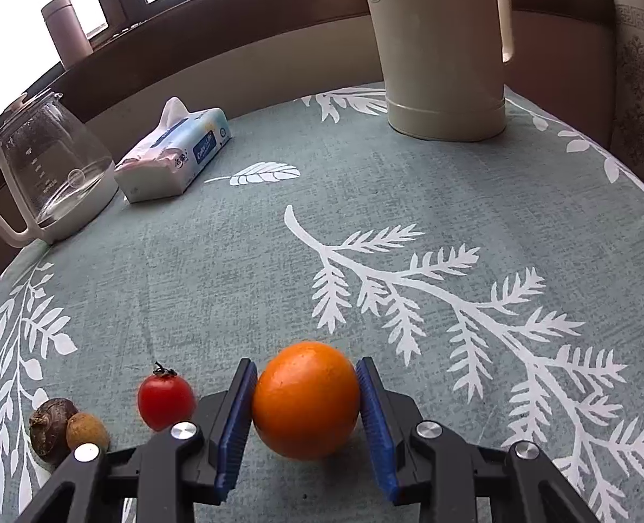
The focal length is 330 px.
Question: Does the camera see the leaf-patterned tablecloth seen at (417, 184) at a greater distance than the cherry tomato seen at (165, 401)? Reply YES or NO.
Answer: YES.

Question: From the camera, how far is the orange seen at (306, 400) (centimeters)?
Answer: 9cm.

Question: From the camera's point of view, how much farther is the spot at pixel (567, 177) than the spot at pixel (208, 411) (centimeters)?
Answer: 11cm.

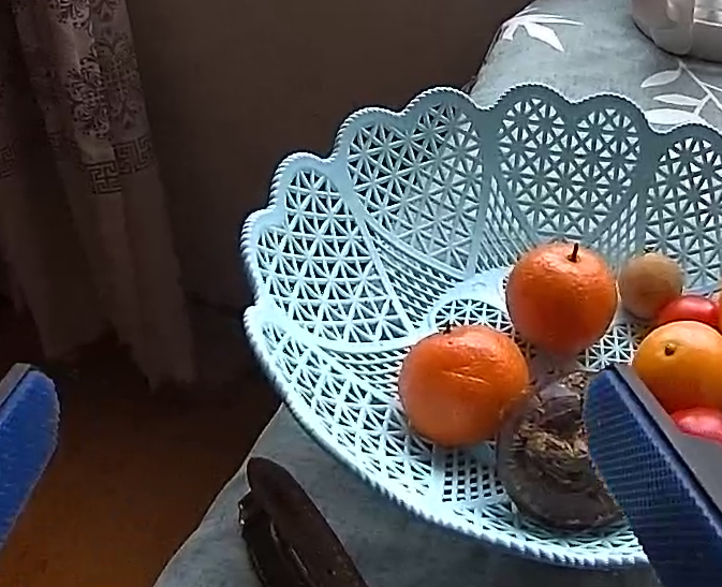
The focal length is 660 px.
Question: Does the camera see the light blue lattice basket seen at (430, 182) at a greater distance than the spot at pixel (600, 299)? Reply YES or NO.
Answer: YES.

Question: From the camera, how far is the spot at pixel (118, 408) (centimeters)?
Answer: 116cm.

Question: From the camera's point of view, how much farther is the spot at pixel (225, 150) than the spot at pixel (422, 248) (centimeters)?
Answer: 71cm.

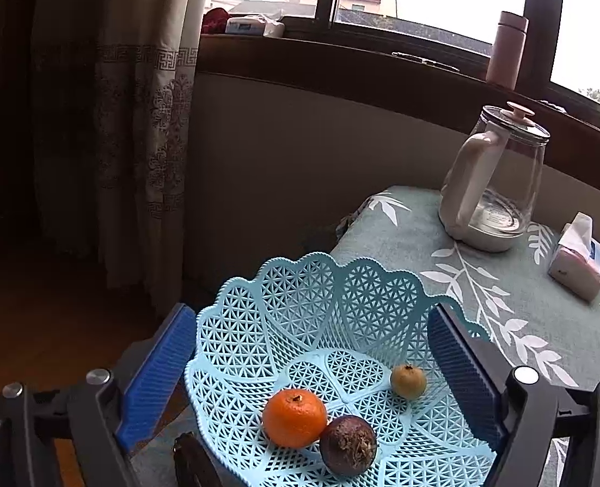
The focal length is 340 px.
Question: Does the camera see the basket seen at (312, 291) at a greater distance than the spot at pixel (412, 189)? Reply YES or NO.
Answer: NO.

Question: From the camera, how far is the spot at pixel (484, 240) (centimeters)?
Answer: 43cm.

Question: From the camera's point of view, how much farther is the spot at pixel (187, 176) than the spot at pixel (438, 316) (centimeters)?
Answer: 87cm.

